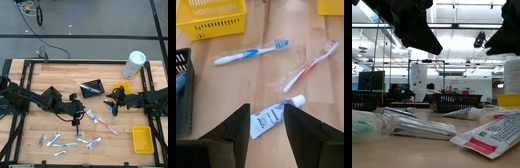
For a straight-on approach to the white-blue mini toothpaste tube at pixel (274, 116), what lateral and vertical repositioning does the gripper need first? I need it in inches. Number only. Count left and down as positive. -0.8, 2.6
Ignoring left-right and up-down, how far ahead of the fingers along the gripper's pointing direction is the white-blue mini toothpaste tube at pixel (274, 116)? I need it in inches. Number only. 4.1
